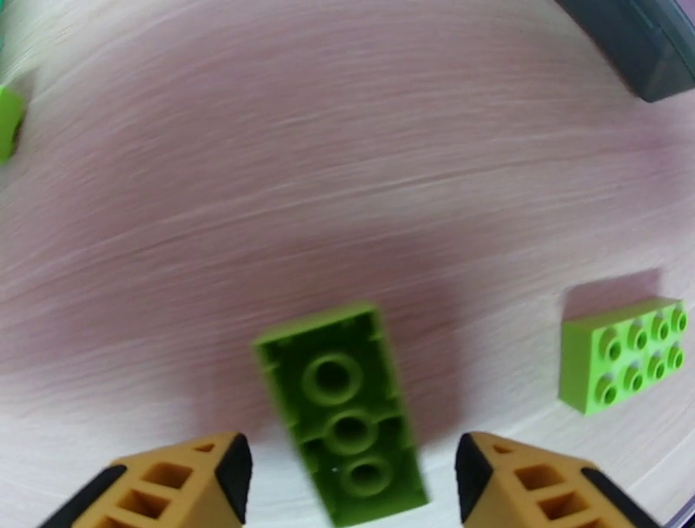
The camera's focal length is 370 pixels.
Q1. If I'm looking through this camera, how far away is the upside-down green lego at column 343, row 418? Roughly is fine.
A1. 0.09 metres

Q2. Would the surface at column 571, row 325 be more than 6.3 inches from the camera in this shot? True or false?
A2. false

